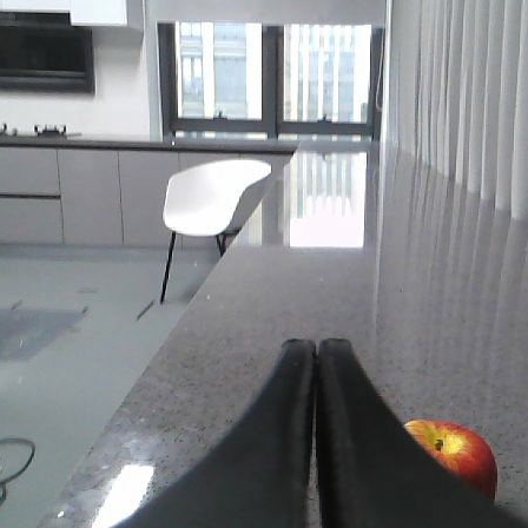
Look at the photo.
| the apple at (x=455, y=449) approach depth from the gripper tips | 19.4 cm |
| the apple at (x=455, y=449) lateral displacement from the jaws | right by 8.9 cm |
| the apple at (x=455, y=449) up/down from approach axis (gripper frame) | down by 18.7 cm |
